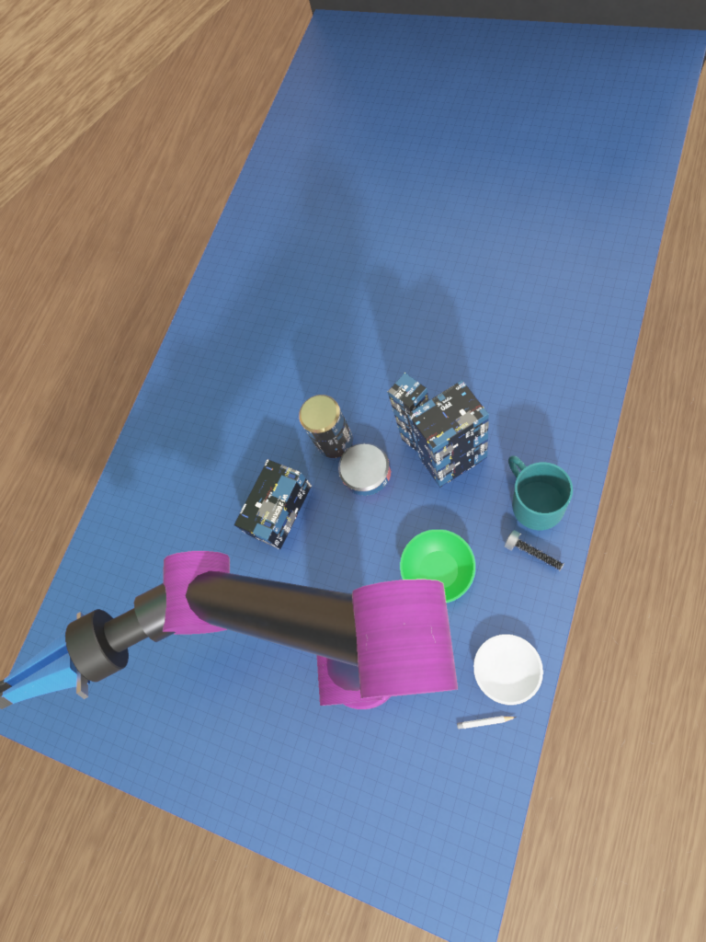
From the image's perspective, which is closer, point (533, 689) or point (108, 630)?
point (108, 630)

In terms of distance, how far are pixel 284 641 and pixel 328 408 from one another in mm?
449

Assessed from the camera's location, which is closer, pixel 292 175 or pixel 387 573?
pixel 387 573

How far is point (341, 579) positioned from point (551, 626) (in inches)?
12.97

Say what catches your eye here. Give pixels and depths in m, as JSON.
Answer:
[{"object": "bowl", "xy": [439, 561], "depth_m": 1.007}, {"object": "can", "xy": [364, 469], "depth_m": 1.049}]

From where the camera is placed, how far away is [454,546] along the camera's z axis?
1000 mm

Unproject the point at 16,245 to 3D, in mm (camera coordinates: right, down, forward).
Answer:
(-1277, -855, 2413)

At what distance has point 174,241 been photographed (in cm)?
227.4

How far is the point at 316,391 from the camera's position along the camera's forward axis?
1154mm

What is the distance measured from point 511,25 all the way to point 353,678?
139.8 centimetres

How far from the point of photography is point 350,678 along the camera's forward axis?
0.693 metres

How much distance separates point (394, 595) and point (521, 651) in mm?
484

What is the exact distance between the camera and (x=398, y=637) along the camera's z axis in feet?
1.711

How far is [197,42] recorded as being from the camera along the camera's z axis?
2604 millimetres

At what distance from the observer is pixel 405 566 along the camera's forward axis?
0.993m

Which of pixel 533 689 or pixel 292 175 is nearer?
pixel 533 689

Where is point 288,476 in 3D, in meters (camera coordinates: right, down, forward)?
(-0.105, 0.008, 1.029)

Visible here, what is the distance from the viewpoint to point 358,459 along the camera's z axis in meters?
1.057
